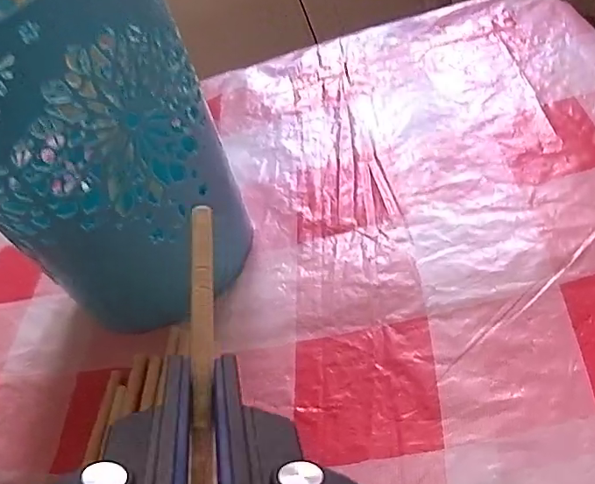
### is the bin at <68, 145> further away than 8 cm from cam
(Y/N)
Y

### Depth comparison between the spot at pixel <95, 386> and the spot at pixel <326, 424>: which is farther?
the spot at pixel <95, 386>

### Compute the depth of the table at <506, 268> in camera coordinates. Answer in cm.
about 21.4 cm

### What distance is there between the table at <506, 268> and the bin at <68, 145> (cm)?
about 17.8 cm

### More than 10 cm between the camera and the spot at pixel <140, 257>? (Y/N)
Y

